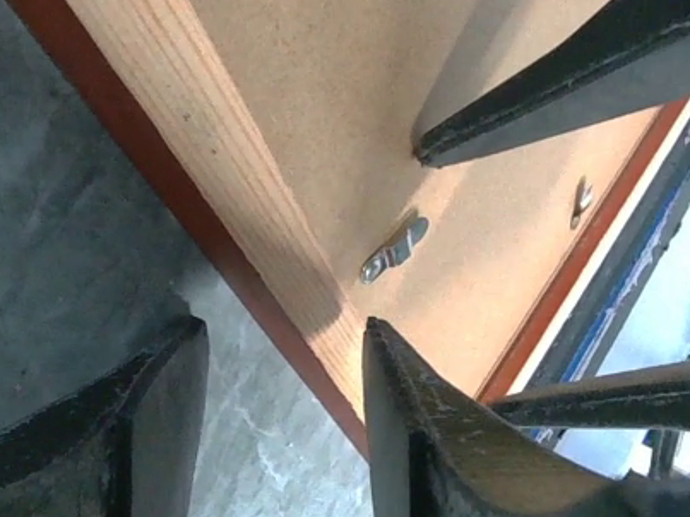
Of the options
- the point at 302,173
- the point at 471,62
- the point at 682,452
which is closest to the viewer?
the point at 302,173

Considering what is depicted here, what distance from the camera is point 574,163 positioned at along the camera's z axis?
26.8 centimetres

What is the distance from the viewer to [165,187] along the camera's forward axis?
12.5 cm

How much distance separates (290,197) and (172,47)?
3.8 centimetres

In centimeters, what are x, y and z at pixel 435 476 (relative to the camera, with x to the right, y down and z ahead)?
(0.9, 2.1, 7.2)

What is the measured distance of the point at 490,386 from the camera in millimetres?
282

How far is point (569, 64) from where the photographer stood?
14.0 centimetres

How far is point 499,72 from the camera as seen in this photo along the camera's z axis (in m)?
0.19

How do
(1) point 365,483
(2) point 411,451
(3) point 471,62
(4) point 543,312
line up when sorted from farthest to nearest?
(4) point 543,312 > (1) point 365,483 > (3) point 471,62 > (2) point 411,451

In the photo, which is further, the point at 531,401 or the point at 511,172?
the point at 511,172

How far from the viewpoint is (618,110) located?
158 millimetres

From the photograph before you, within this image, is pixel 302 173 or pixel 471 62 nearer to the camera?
pixel 302 173

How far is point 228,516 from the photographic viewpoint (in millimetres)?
192

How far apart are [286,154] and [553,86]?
2.08 inches

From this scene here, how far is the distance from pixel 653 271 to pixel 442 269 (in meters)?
0.31

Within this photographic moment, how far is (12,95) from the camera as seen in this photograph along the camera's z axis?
0.10 m

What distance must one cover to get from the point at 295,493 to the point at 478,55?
0.433 feet

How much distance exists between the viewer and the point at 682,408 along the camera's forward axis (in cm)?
13.4

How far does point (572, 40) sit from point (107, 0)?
0.09m

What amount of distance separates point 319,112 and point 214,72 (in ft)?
0.14

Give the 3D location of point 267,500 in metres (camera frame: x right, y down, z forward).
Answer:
(-0.022, 0.067, 0.206)

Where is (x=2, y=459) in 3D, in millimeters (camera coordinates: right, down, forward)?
(-36, 21, 75)

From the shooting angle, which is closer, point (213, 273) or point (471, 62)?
point (213, 273)
